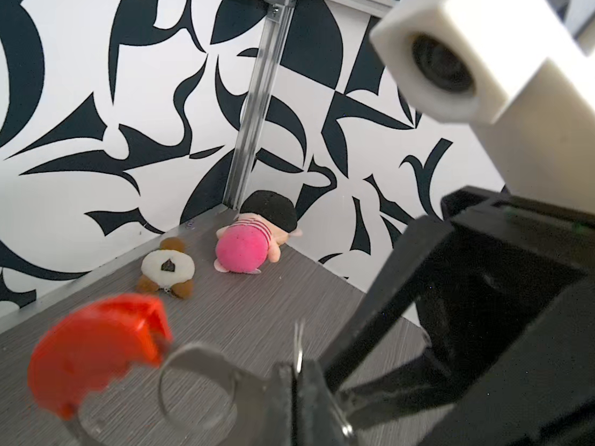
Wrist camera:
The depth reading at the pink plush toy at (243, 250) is 0.605 m.
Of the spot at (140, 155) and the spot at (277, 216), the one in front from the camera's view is the spot at (140, 155).
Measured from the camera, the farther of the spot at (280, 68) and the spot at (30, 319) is the spot at (280, 68).
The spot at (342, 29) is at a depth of 0.622 m.
